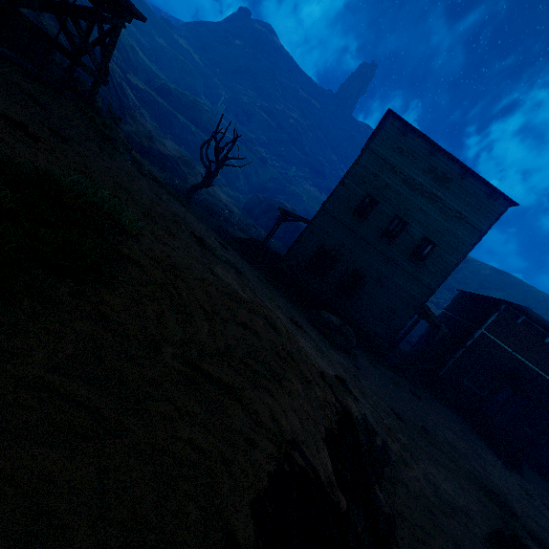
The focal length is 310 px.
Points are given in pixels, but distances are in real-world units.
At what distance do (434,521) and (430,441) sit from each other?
5220mm

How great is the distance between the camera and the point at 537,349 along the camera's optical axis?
18102mm

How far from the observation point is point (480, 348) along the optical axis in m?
18.8

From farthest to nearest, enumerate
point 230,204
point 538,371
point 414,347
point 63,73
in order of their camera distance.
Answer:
point 230,204
point 414,347
point 538,371
point 63,73

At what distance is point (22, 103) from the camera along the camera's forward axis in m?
6.68

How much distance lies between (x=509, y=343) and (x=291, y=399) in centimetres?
2147

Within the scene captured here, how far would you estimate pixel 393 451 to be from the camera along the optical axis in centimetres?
785

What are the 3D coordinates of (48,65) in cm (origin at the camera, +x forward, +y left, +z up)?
(1297, 959, 888)

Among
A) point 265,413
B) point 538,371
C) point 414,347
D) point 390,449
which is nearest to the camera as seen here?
point 265,413

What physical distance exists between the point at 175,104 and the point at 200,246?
5750cm

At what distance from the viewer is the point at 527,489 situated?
46.0ft

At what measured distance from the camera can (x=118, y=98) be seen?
29.8 m

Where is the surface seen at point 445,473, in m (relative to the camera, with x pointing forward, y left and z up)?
(9.80, -5.47, -6.38)

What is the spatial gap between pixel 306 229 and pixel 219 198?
23.0m

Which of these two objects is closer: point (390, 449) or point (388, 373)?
point (390, 449)

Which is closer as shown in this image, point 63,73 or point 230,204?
point 63,73

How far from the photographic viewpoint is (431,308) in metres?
48.0

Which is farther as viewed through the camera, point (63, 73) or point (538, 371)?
point (538, 371)

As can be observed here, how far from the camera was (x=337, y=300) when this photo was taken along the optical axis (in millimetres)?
18054

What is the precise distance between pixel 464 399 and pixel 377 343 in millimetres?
6758

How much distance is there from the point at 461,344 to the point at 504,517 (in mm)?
11315

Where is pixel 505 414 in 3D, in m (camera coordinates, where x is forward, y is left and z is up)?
(23.85, -17.97, -10.87)

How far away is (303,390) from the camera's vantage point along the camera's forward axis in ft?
9.36
